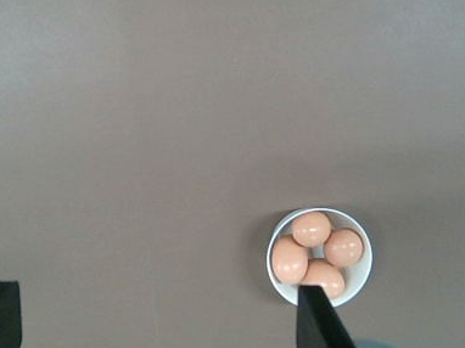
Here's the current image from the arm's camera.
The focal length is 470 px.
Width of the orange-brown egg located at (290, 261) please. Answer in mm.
40 millimeters
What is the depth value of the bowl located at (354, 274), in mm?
535 millimeters
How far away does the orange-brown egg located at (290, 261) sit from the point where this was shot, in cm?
52.2 centimeters
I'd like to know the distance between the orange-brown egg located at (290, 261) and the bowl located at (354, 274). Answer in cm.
8.0 centimeters
